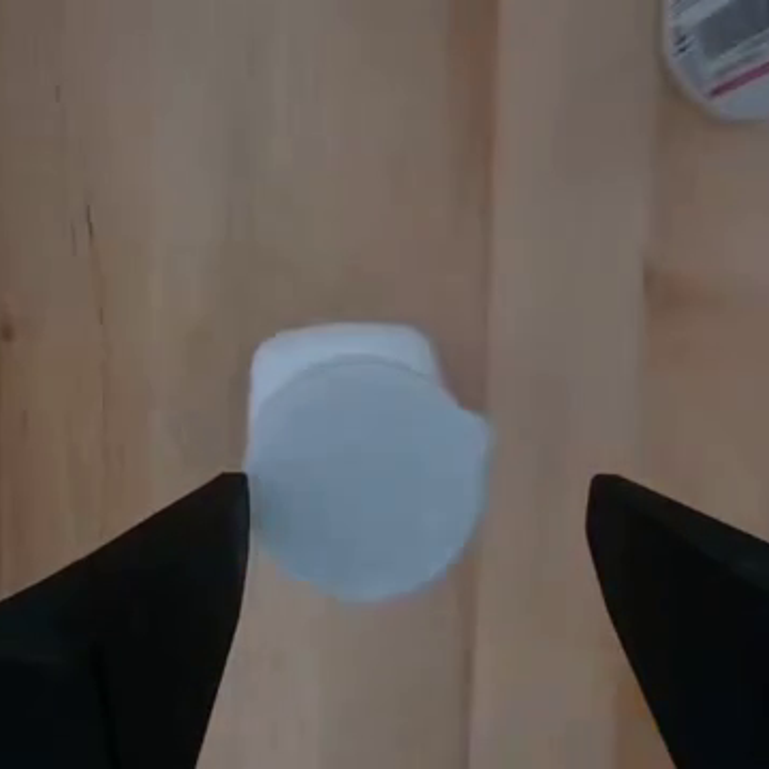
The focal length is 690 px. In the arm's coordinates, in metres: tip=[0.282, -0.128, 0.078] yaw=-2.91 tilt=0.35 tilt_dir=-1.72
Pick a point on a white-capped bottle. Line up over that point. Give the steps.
White-capped bottle: pixel (362, 471)
Going straight down, the gripper lands at: (428, 510)
Gap right in the image ≈ -0.011 m
Gap up in the image ≈ 0.007 m
Image right, in the arm's axes = (cos(yaw), sin(yaw)) = (cos(-2.91), sin(-2.91)) = (-0.973, -0.230)
Image up, in the arm's axes = (-sin(yaw), cos(yaw)) = (0.230, -0.973)
Move = gap right × image right + gap up × image up = -0.011 × (-0.973, -0.230) + 0.007 × (0.230, -0.973) = (0.012, -0.004) m
Target = tip + move = (0.282, -0.128) + (0.012, -0.004) = (0.294, -0.132) m
Distance to move = √(0.012² + (-0.004)²) = 0.013 m
Lined up already (within 0.02 m)? 0.013 < 0.02, so yes
